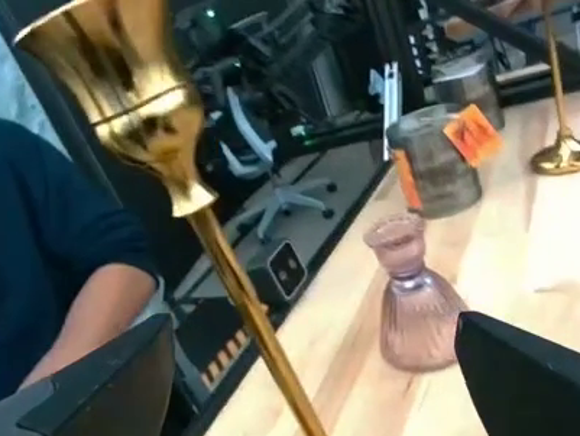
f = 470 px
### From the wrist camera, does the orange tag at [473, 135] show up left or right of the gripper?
Right

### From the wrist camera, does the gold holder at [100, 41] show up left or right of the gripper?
Left

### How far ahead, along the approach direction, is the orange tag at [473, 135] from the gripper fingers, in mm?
348 millimeters

